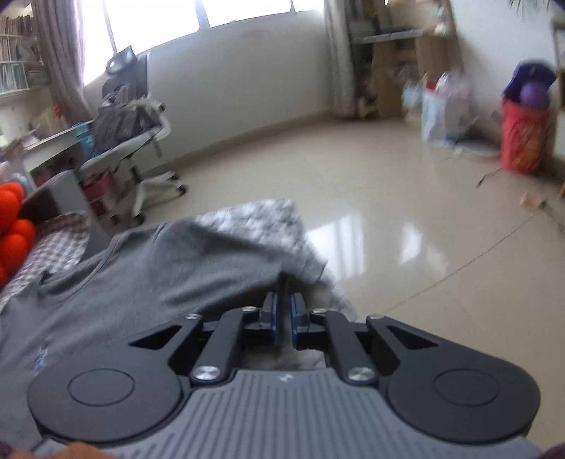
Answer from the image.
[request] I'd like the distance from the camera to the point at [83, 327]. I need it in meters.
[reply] 0.211 m
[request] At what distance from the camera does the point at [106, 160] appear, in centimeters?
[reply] 117.9 cm
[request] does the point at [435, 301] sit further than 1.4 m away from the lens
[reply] no
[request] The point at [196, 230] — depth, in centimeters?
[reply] 28.6 cm
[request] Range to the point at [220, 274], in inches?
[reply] 9.7 in
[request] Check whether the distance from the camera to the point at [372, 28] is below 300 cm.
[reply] yes
